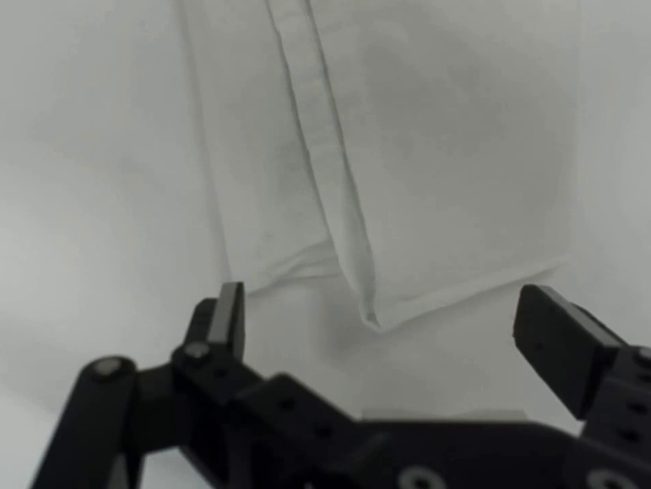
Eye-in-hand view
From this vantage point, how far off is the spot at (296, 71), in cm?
19.8 cm.
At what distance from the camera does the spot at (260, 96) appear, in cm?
19.8 cm.
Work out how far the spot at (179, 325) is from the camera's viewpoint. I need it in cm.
21.4 cm.
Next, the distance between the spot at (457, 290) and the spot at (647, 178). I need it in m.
0.097 m.
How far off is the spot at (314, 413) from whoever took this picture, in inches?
3.5 in.
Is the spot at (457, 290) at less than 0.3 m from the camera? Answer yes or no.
Yes.
